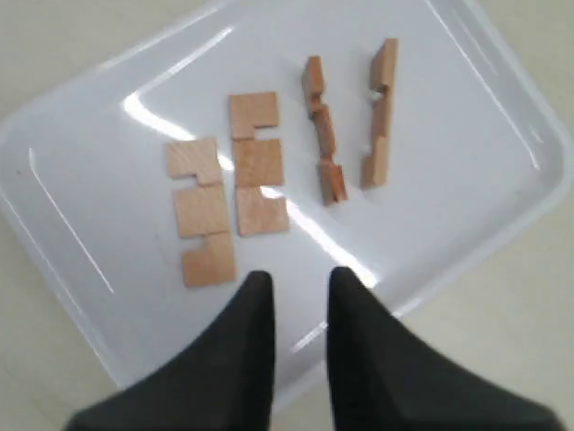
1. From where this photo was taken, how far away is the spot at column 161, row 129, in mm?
about 231mm
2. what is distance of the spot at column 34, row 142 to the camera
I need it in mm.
about 222mm
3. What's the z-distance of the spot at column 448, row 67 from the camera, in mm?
about 255mm
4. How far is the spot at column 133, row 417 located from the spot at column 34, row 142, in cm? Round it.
about 21cm
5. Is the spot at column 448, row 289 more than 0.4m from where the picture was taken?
nope
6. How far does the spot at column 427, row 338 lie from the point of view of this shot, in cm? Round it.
about 24cm
